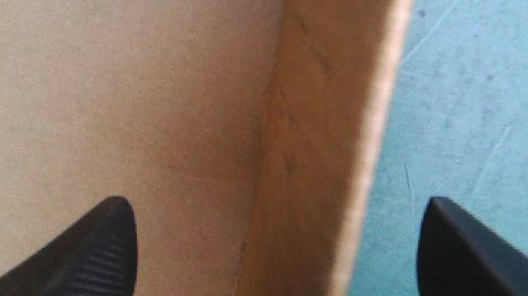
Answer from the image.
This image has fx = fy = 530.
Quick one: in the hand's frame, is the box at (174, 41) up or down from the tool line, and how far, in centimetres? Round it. Up by 3 cm.
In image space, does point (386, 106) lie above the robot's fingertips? Yes.
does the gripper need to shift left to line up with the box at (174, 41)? yes
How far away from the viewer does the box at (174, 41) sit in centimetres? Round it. Roughly 17 cm.
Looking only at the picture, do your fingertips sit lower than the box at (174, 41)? Yes.
